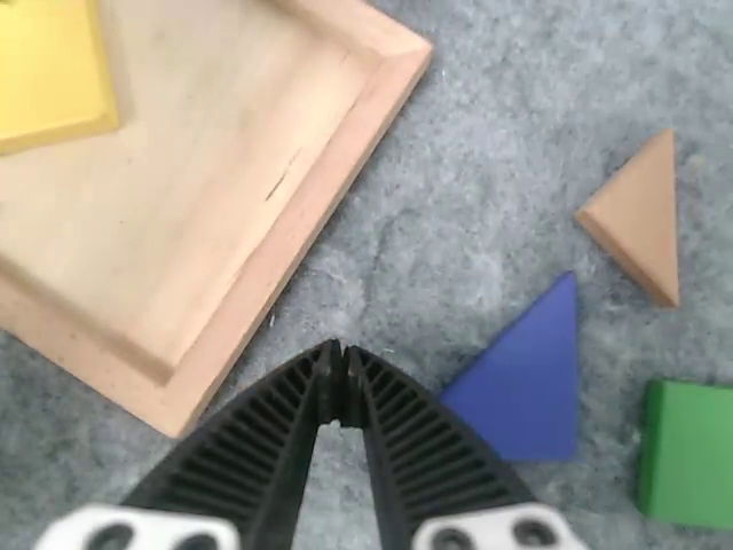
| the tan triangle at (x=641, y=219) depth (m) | 0.136 |
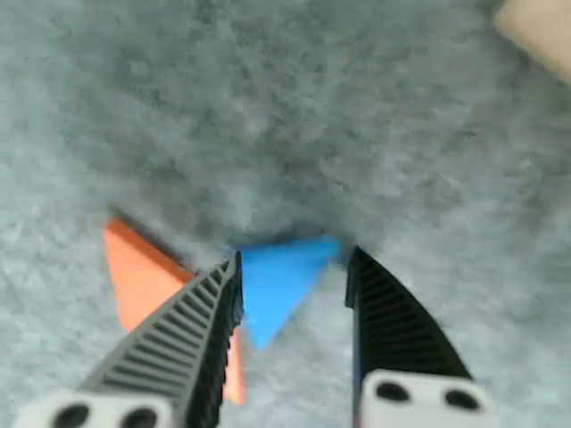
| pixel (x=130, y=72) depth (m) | 0.124 |
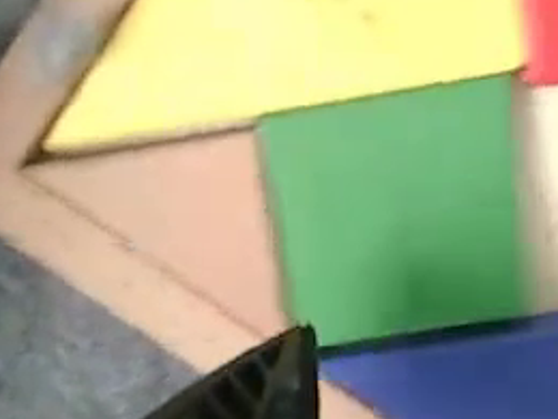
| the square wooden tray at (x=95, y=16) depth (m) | 0.142 |
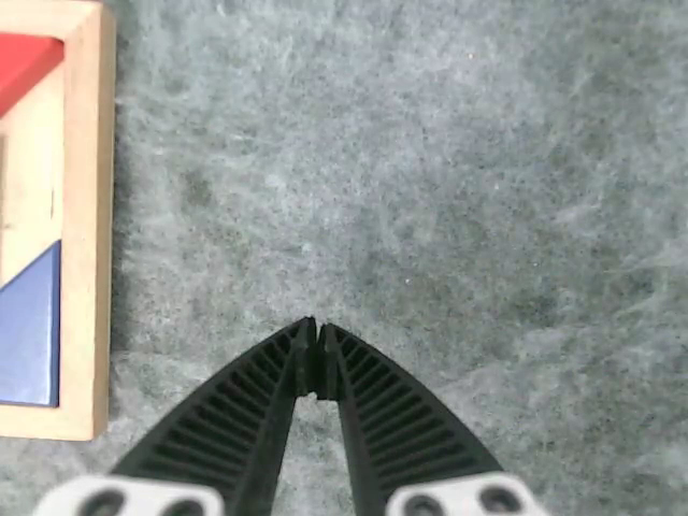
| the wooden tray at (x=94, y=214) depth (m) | 0.136 |
